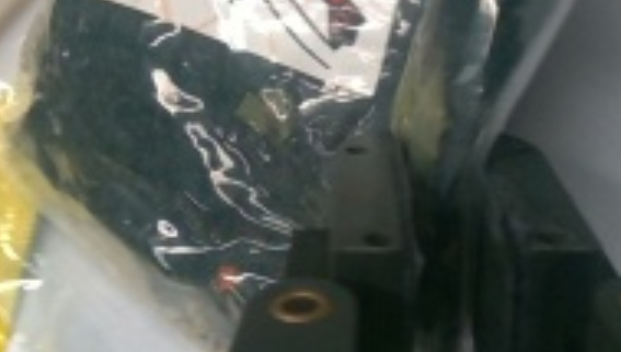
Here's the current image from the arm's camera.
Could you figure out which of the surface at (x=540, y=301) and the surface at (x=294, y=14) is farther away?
The surface at (x=294, y=14), it's more distant.
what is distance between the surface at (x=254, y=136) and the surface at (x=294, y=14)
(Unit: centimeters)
roughly 2.2 centimeters
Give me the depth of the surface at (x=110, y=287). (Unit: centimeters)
Around 17.3 centimeters.
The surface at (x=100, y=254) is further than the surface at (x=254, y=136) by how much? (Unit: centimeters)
5.1 centimeters behind.
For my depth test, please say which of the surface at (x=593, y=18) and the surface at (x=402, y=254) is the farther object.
I think the surface at (x=593, y=18).
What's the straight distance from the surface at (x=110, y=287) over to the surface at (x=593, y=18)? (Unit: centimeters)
The distance is about 12.4 centimeters.
